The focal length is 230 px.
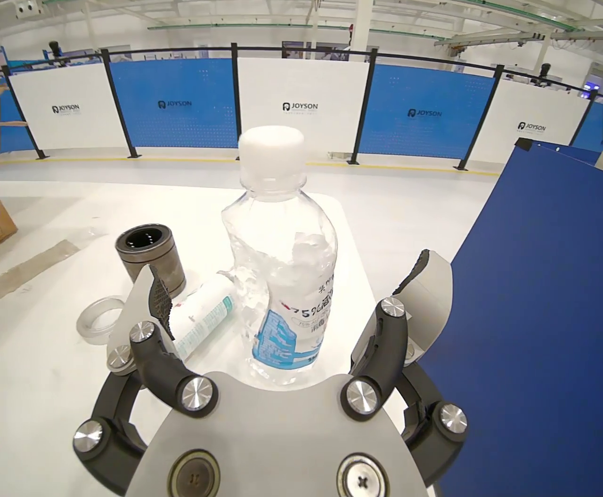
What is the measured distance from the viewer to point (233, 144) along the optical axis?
2.814m

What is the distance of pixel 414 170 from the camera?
2654 millimetres

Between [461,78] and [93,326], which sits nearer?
[93,326]

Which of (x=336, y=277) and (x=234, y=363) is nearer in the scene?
(x=234, y=363)

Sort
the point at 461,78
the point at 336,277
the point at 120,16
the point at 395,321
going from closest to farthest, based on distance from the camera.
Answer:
the point at 395,321
the point at 336,277
the point at 461,78
the point at 120,16

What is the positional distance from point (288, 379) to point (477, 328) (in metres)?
0.424

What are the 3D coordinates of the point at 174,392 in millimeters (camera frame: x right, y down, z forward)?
(-30, 40, 59)

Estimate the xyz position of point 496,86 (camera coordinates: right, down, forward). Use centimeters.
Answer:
(231.7, -171.8, 222.4)

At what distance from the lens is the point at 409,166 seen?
9.077 feet

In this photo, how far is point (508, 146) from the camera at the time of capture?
255.9cm

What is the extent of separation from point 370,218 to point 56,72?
3767mm

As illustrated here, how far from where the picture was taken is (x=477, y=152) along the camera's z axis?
264.4cm

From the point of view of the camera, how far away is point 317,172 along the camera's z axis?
2.510 metres

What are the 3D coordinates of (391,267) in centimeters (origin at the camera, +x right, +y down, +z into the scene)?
(60.2, 14.8, 131.1)

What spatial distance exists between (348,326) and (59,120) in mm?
4104

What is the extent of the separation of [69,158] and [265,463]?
4.102m

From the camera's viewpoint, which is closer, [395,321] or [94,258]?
[395,321]

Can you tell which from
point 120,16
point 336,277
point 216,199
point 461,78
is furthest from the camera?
point 120,16

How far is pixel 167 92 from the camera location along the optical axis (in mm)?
2494

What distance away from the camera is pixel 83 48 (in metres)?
3.119

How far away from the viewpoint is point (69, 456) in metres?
0.133

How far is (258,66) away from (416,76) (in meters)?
1.672

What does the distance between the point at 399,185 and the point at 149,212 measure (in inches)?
94.10
